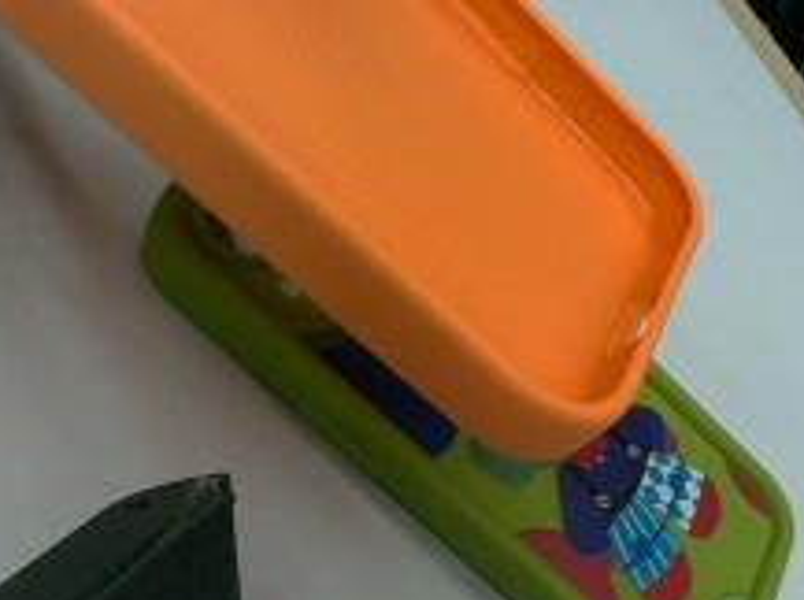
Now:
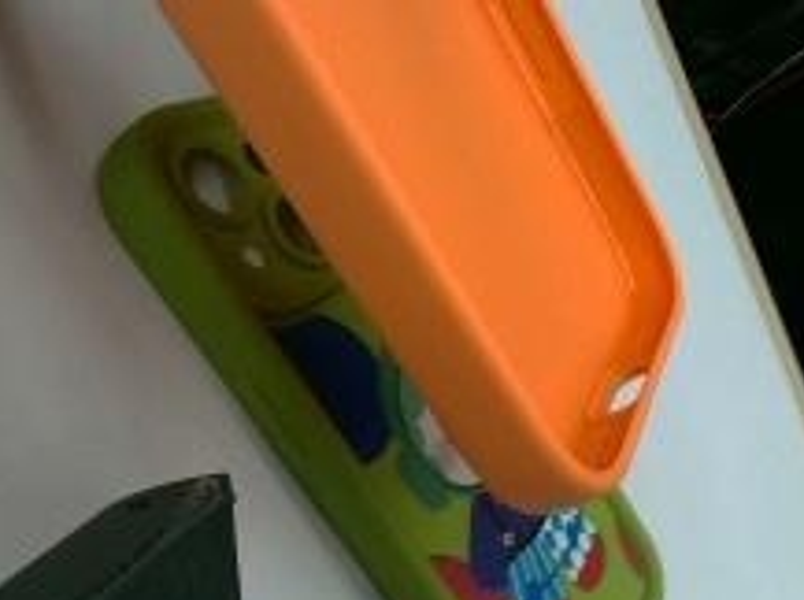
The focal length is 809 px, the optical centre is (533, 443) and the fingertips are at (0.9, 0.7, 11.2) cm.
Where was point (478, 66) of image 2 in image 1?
[432, 40]
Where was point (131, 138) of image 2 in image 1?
[158, 211]
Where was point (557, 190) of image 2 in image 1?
[544, 137]
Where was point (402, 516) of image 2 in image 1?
[481, 498]
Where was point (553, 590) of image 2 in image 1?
[664, 544]
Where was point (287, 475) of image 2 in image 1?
[365, 481]
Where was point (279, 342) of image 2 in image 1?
[328, 360]
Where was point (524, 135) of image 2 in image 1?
[491, 94]
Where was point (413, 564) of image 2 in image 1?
[500, 542]
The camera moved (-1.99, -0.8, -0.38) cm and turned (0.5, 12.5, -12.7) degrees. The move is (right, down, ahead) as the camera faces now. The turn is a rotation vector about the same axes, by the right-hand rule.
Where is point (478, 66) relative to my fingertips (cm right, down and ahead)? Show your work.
Same point in image 1: (432, 40)
Lens distortion: small
With the camera's turn undone = (432, 40) rotated by (-0.5, -12.5, 12.7) degrees = (343, 0)
Disparity in x = 343 - 478 = -135 px
Pixels from centre = 343 - 533 = -190 px
Depth = (focal length * move right - pixels from centre * move ahead) / disparity = (809 * (-1.99) - (-190) * (-0.38)) / (-135) = (-1609.91 - 72.2) / (-135) = -1682.11 / (-135) = 12.5 cm
Right of the camera = (x - centre x) * depth / focal length = (478 - 533) * 12.5 / 809 = -0.8 cm
Down from the camera = (y - centre y) * depth / focal length = (66 - 443) * 12.5 / 809 = -5.8 cm
From the fingertips = (right, down, depth) - fingertips = (-0.8, -5.8, 12.5) - (0.9, 0.7, 11.2) = (-1.7, -6.5, 1.3) cm
Is that point where the fingertips would close? no
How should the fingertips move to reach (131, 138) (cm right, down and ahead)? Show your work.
Same point in image 1: (158, 211)
Lens distortion: small
With the camera's turn undone = (158, 211) rotated by (-0.5, -12.5, 12.7) degrees = (-10, 81)
Disparity in x = -10 - 131 = -141 px
Pixels from centre = -10 - 533 = -543 px
Depth = (focal length * move right - pixels from centre * move ahead) / disparity = (809 * (-1.99) - (-543) * (-0.38)) / (-141) = (-1609.91 - 206.34) / (-141) = -1816.25 / (-141) = 12.9 cm
Right of the camera = (x - centre x) * depth / focal length = (131 - 533) * 12.9 / 809 = -6.4 cm
Down from the camera = (y - centre y) * depth / focal length = (138 - 443) * 12.9 / 809 = -4.9 cm
From the fingertips = (right, down, depth) - fingertips = (-6.4, -4.9, 12.9) - (0.9, 0.7, 11.2) = (-7.3, -5.6, 1.7) cm
Is that point where the fingertips would close? no
